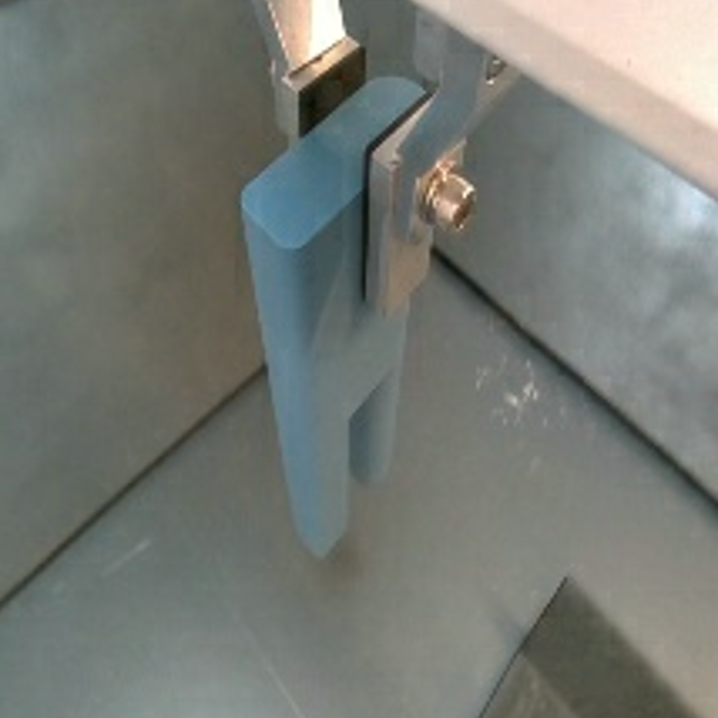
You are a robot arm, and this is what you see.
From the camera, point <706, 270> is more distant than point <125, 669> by 7.3 centimeters.
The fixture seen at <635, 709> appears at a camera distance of 26.2 centimeters.
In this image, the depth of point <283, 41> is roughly 12.8 centimeters.
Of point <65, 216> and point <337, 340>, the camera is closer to point <337, 340>.
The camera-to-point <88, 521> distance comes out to 30.2 centimeters.
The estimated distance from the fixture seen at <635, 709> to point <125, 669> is 25.9 centimeters.
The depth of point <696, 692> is 29.2 centimeters.
